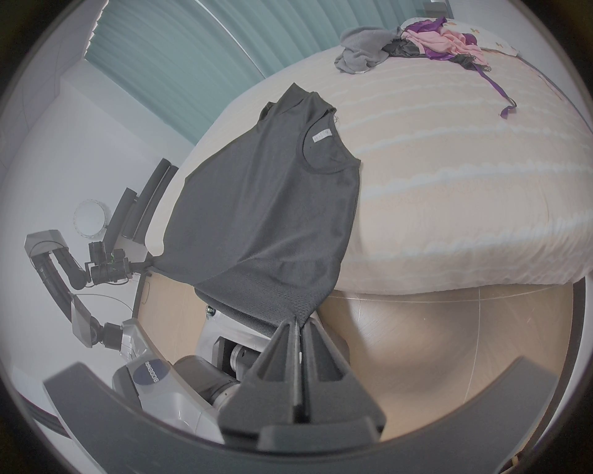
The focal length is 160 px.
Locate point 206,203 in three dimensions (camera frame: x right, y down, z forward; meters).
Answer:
(-0.224, -0.083, 0.361)

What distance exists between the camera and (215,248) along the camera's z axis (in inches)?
10.76

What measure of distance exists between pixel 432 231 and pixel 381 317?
421 mm

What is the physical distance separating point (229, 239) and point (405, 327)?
1.729 ft

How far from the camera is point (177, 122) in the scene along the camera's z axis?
170.5cm

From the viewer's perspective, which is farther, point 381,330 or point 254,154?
point 381,330

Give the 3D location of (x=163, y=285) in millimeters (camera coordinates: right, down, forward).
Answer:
(-1397, 511, 1345)

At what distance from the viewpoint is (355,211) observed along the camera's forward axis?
165mm

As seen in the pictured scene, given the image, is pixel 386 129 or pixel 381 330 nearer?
pixel 386 129

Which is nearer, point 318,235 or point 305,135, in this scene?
point 318,235

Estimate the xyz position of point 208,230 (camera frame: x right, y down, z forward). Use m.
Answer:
(-0.182, -0.013, 0.306)

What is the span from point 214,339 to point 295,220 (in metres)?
0.480

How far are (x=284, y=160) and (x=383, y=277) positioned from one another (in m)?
0.241

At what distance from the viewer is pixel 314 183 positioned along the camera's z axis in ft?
0.656

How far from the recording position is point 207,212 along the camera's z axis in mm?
340

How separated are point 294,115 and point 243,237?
304 mm

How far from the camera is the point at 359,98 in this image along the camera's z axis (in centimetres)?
24.6

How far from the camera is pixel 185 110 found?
1536mm

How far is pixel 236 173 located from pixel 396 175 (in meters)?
0.320

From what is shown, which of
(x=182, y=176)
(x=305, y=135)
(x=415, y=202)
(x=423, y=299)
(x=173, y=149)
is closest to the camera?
(x=415, y=202)

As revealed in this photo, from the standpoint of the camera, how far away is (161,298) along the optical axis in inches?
50.60

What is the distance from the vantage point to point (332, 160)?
0.208 meters

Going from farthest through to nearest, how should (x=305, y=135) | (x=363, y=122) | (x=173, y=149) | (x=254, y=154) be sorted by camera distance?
(x=173, y=149), (x=254, y=154), (x=305, y=135), (x=363, y=122)
